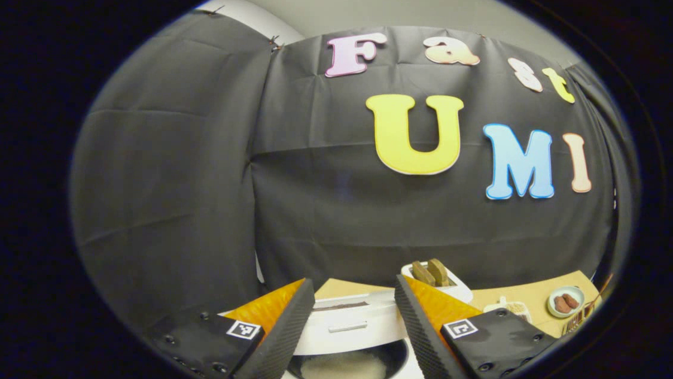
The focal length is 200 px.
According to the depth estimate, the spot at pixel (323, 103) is sixty-nine centimetres from the camera.
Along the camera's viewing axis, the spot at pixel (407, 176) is fifty-eight centimetres out.
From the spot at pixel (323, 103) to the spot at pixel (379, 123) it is twenty-five centimetres.
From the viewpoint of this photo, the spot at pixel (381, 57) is sixty centimetres away.
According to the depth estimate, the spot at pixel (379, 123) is sixty centimetres from the camera.
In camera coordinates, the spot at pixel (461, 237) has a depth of fifty-two centimetres.
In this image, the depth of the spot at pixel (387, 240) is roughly sixty centimetres.
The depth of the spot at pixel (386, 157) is sixty centimetres.
